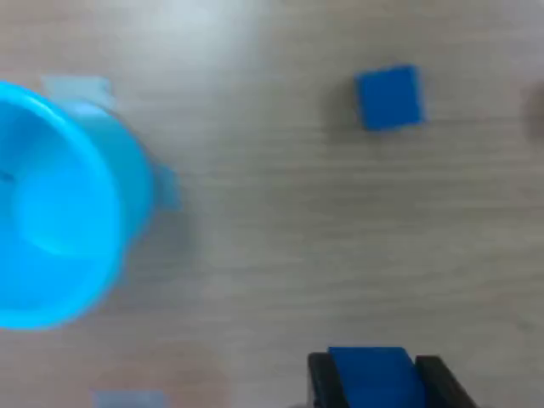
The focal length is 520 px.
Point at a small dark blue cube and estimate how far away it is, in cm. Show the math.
Location: (388, 93)
Edge pixels: (358, 103), (419, 93)
Span in pixels = √((419 − 358)² + (103 − 93)²) = 62 px
Real span ≈ 2.7 cm
Depth = focal length × real span / span in pixels = 520 × 2.7 / 62 = 22.6 cm
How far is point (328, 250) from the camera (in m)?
0.278
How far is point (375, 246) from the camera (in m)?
0.276
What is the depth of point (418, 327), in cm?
28.4
